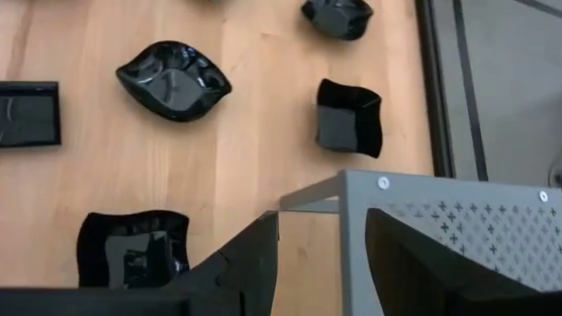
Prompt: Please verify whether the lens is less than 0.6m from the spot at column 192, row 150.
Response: yep

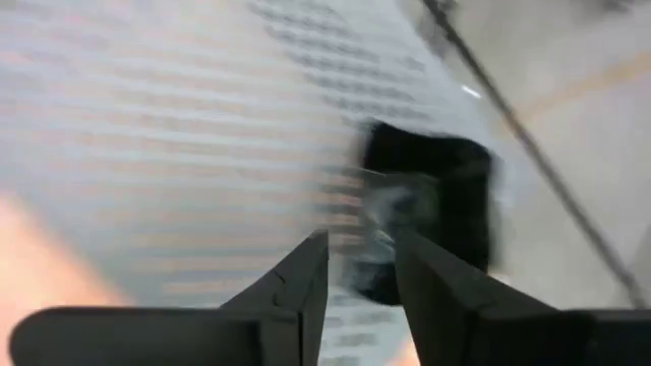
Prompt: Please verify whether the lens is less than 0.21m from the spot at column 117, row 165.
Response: yep

